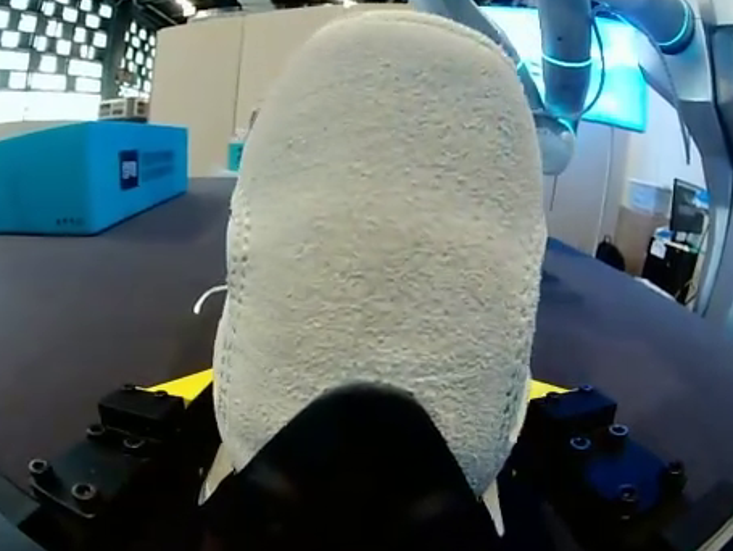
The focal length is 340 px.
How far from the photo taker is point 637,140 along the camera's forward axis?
2.033m

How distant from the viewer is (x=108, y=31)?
3.712 meters

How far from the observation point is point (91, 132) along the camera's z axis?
274 millimetres

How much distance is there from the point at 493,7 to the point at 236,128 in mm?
1913

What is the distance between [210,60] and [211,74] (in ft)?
0.404

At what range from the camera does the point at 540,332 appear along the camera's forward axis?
0.678ft

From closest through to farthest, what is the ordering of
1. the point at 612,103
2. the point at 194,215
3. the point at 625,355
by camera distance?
the point at 625,355, the point at 194,215, the point at 612,103

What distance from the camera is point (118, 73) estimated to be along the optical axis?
425.7 centimetres

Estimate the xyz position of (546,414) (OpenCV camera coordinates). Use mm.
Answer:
(42, 33, 67)

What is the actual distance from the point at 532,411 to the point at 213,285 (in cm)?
22.9

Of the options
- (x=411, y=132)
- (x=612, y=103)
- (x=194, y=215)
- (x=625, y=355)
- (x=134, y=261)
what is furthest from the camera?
(x=612, y=103)

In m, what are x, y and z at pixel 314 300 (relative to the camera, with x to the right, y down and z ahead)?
(-0.008, 0.004, 0.050)

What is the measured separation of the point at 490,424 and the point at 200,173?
268.0cm

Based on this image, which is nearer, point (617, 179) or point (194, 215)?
point (194, 215)

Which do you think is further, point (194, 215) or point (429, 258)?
point (194, 215)

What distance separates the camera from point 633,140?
2.063 metres

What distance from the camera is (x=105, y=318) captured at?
6.75 inches

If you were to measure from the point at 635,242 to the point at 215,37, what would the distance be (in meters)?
3.676

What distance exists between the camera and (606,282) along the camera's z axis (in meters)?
0.300

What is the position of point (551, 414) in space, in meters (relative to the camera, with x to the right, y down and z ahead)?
(0.043, 0.033, 0.066)

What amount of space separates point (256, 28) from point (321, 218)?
2630mm

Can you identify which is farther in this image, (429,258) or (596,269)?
(596,269)

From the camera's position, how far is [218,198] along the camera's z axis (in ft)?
1.884
